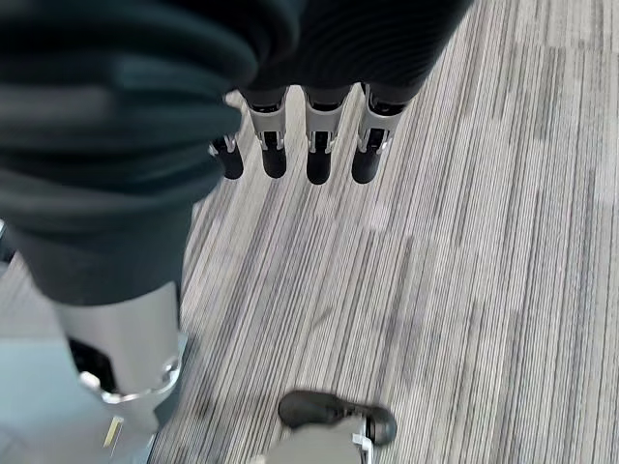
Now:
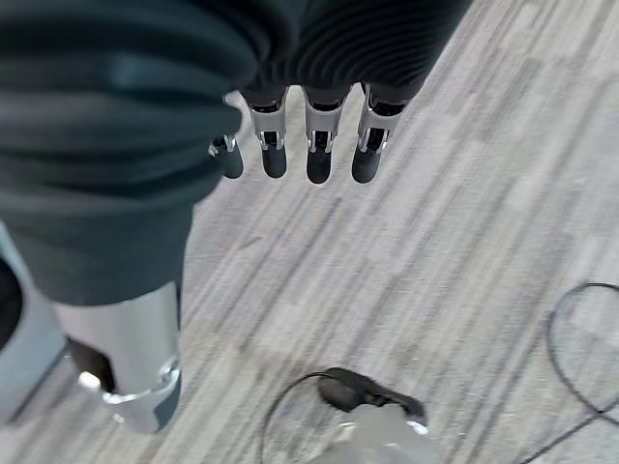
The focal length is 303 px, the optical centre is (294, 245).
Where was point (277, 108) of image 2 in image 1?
on the gripper
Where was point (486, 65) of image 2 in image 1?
[508, 64]
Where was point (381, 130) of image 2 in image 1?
on the gripper
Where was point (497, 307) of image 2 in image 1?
out of view
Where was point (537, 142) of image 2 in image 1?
[596, 128]
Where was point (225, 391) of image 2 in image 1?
out of view
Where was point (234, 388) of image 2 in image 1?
out of view
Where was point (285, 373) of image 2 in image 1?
out of view
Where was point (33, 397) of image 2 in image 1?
out of view
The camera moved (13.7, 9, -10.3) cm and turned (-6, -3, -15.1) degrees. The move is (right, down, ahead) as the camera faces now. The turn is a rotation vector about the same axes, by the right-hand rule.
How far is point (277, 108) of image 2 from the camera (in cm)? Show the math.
Same point in image 1: it moves with the camera, so can't triangulate
Depth by eye: about 13.2 cm
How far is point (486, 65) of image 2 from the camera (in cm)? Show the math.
Same point in image 1: (508, 64)
Lens distortion: small
Without the rotation = (508, 64) rotated by (6, 3, 15.1) degrees = (597, 82)
Shift in x = 597 - 486 = 111 px
Pixels from centre = 597 - 294 = 303 px
Depth = (focal length * move right - pixels from centre * move ahead) / shift = (303 * 13.7 - 303 * (-10.3)) / 111 = (4151.1 - (-3120.9)) / 111 = 7272 / 111 = 65.5 cm
